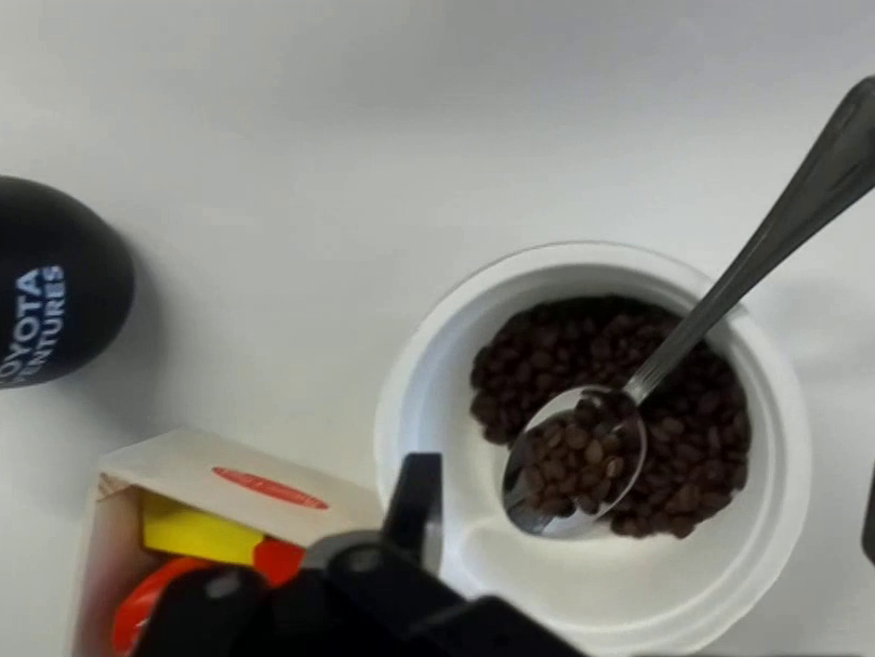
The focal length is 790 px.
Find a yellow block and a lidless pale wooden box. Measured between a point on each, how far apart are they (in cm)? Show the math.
Yellow block: at (181, 531), depth ≈ 35.4 cm
Lidless pale wooden box: at (277, 496), depth ≈ 33.6 cm
Gap across the image ≈ 5.1 cm
Depth gap = 35.4 - 33.6 = 1.8 cm
Distance = sqrt(gap across the image^2 + depth gap^2) = sqrt(5.1^2 + 1.8^2) = 5.4 cm
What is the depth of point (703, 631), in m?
0.31
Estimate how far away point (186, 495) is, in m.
0.32
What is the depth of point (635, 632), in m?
0.34
